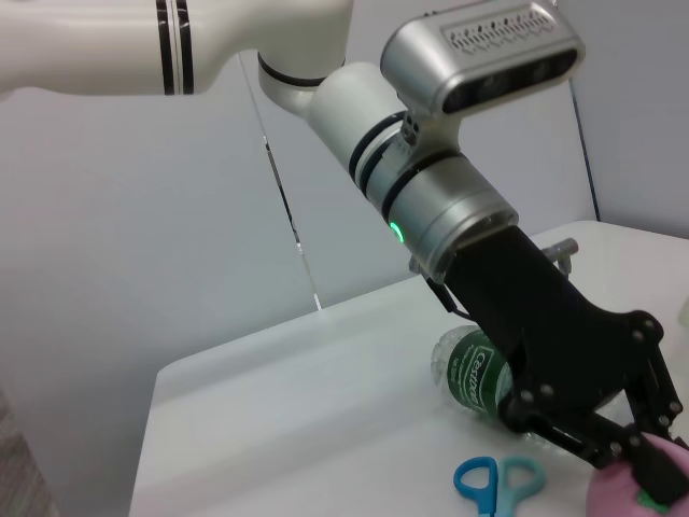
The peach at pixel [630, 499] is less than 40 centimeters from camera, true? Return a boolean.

True

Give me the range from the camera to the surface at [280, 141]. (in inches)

31.4 inches.

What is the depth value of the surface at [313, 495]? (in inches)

17.4 inches.

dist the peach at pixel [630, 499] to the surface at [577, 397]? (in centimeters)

4.9 centimeters.

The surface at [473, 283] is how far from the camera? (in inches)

13.3 inches.

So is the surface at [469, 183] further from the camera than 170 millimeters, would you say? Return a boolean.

True

